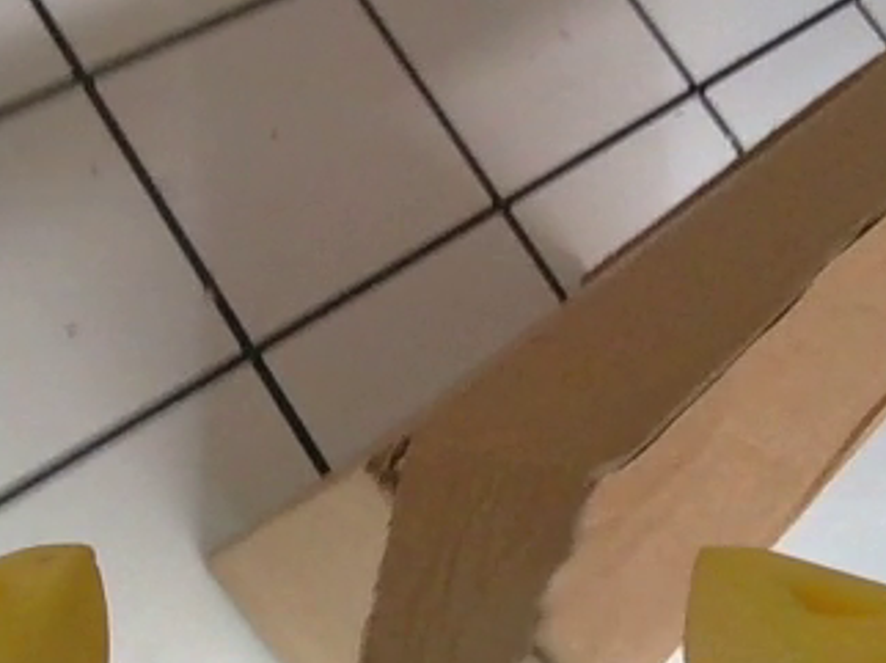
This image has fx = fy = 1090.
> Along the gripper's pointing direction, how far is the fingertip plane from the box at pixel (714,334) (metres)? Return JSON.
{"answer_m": 0.061}
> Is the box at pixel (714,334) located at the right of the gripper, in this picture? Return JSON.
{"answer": true}
